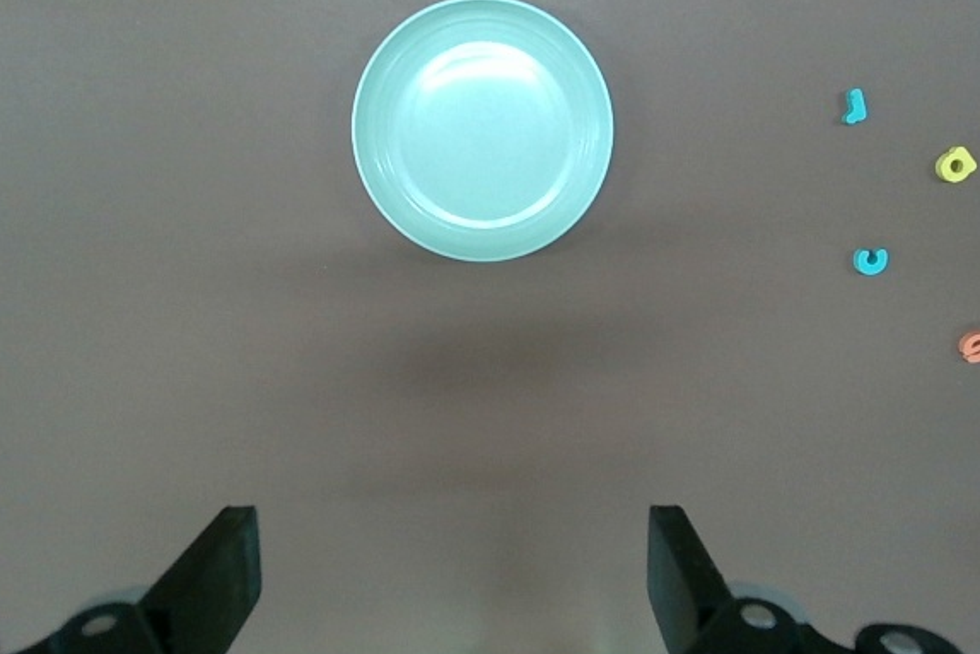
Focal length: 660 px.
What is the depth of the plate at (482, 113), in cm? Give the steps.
Physical size ≈ 19.6 cm
Edges: (352, 128), (612, 128)
Size in pixels = 612 - 352 = 260 px
Depth = focal length * physical size / size in pixels = 660 * 19.6 / 260 = 49.8 cm
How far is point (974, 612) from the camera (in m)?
0.64
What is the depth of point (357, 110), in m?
0.49
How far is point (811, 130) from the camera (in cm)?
52.3
